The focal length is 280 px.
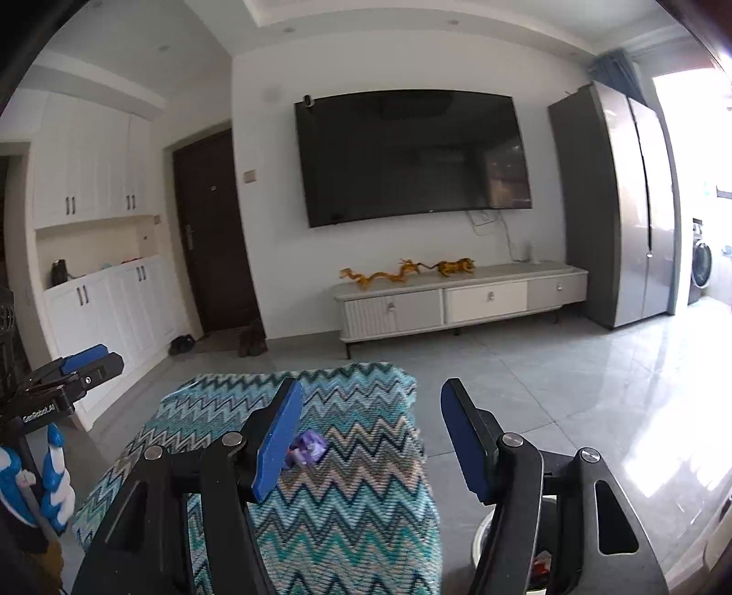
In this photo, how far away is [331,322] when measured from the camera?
194.9 centimetres

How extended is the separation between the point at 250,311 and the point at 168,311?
0.87 m

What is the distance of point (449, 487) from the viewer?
29.69 inches

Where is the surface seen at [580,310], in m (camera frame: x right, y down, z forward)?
(1.637, -0.013, 1.771)

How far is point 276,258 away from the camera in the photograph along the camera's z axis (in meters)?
1.82

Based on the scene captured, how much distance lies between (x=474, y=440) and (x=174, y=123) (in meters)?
3.13

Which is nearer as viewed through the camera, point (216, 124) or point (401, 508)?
point (401, 508)

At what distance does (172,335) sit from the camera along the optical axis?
2243 millimetres

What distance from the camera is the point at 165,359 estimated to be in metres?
2.09

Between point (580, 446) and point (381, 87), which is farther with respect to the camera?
point (381, 87)

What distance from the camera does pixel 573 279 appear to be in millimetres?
1629

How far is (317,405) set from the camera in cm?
53.9

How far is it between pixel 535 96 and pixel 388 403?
2473 mm

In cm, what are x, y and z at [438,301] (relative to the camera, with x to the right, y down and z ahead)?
(39.9, -6.4, 164.7)

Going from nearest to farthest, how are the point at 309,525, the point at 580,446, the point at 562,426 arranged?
the point at 309,525 → the point at 580,446 → the point at 562,426

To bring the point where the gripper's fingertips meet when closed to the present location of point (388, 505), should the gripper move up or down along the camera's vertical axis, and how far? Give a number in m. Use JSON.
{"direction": "down", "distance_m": 0.210}

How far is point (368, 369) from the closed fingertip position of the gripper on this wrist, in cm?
52.7

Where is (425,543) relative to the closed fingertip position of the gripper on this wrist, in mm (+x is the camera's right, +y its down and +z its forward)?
(62, 231, 110)

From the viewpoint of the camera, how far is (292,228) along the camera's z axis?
69.24 inches

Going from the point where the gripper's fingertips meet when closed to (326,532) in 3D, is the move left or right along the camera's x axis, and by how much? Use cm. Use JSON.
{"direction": "left", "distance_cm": 5.5}

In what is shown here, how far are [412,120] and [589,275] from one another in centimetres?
166.1

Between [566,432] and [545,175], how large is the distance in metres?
1.83

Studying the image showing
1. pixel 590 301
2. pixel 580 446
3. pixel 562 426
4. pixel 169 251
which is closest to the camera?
pixel 580 446

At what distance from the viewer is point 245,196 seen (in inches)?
66.76

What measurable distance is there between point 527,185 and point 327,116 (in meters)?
1.45

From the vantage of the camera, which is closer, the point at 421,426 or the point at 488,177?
the point at 421,426

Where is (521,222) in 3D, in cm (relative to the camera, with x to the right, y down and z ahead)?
(110.1, -65.9, 179.0)
